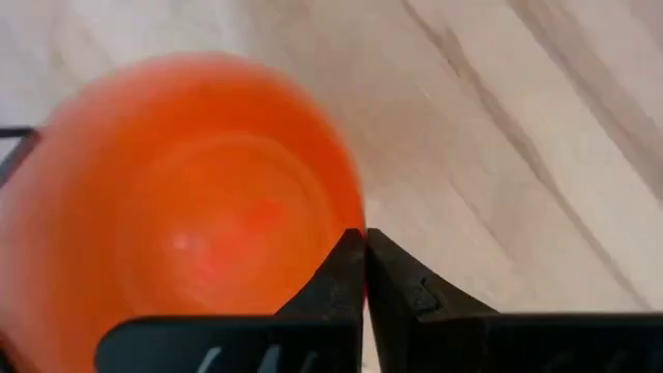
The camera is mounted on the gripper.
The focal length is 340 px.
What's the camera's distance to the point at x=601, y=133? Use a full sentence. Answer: From where the picture was taken, the point at x=601, y=133 is about 8.2 in away.
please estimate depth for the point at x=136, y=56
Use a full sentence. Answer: The point at x=136, y=56 is at a depth of 10.1 in.
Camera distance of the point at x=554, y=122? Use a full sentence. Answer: From where the picture was taken, the point at x=554, y=122 is about 8.3 in away.
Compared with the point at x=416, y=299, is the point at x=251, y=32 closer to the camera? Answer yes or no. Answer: no
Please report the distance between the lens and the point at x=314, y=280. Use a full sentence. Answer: From the viewpoint of this photo, the point at x=314, y=280 is 2.8 in away.
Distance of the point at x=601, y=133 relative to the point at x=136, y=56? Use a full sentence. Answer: Between the point at x=136, y=56 and the point at x=601, y=133, the distance is 13.1 in.
